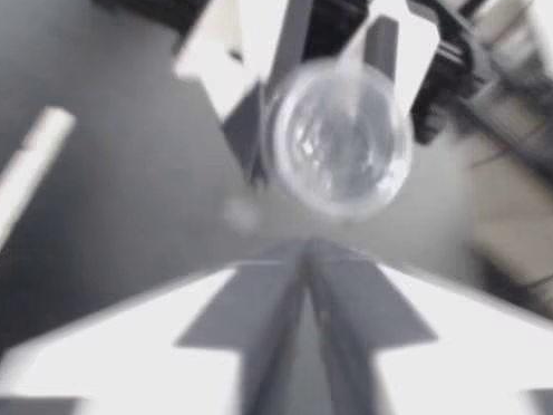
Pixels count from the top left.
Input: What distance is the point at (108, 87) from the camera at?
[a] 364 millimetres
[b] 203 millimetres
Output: a
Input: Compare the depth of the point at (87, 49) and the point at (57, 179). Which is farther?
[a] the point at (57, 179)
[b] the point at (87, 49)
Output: b
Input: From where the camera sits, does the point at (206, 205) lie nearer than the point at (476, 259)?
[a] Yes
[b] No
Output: a
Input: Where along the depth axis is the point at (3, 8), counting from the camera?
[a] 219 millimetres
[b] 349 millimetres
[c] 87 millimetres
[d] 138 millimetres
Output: b
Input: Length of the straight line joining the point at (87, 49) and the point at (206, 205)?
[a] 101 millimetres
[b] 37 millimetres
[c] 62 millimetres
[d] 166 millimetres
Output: a
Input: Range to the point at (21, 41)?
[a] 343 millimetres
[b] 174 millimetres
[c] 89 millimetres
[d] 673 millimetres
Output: a
